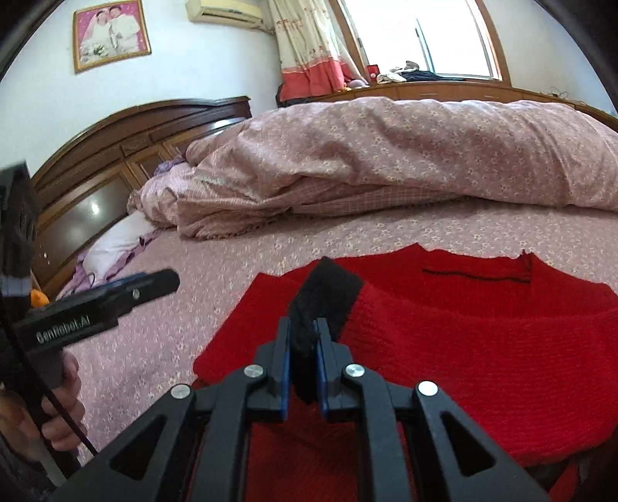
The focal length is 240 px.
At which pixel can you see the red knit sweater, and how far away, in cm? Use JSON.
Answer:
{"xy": [463, 340], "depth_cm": 14.0}

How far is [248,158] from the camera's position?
15.61 inches

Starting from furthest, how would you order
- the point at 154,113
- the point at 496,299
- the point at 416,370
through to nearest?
the point at 154,113 → the point at 496,299 → the point at 416,370

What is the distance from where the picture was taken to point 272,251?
0.36 meters

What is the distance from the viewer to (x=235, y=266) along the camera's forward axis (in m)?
0.36

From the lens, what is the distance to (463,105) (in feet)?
0.76

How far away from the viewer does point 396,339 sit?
0.15m

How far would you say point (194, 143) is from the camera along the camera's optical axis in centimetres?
104.5

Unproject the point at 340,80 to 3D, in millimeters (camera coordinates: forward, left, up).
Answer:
(1630, -381, 1659)

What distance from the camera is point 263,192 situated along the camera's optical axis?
39.0cm

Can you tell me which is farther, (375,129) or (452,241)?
(375,129)

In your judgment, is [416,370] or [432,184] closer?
[416,370]

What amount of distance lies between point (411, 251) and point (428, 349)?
0.13m

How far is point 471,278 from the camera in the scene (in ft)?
0.63

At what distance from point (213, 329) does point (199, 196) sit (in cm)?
32.3

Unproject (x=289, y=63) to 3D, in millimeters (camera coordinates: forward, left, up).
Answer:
(1736, 87, 2014)

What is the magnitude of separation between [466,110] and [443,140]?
0.08 meters

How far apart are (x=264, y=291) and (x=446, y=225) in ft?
0.84
